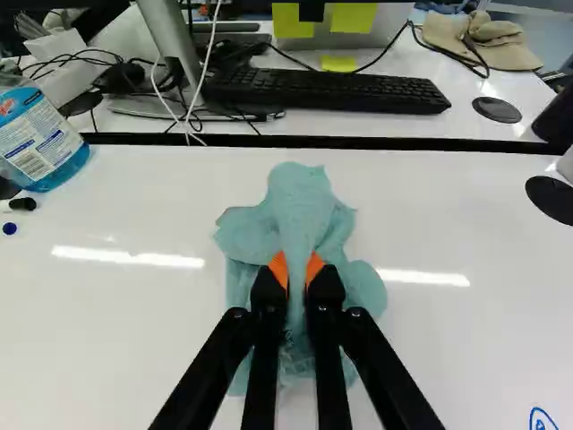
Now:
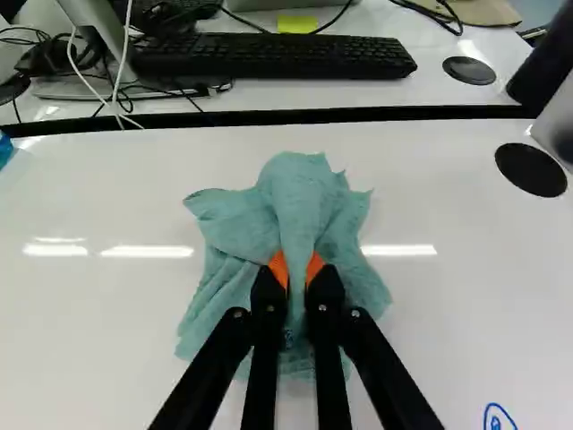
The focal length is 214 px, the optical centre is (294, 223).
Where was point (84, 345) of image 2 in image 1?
[163, 329]
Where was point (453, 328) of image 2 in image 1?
[497, 338]
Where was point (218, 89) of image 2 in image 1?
[275, 116]
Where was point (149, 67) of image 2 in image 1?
[214, 94]
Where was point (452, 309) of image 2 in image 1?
[496, 321]
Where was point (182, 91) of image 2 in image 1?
[243, 116]
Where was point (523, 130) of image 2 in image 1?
[549, 165]
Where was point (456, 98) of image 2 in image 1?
[486, 134]
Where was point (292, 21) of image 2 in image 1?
[334, 61]
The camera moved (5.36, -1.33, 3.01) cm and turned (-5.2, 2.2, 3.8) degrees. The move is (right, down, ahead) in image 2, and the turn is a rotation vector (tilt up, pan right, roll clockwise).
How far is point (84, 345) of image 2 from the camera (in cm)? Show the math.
Same point in image 1: (163, 329)
Lens distortion: too large to triangulate
Depth: about 17.9 cm
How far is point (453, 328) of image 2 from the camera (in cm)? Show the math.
Same point in image 1: (497, 338)
Lens distortion: too large to triangulate
Depth: about 18.5 cm
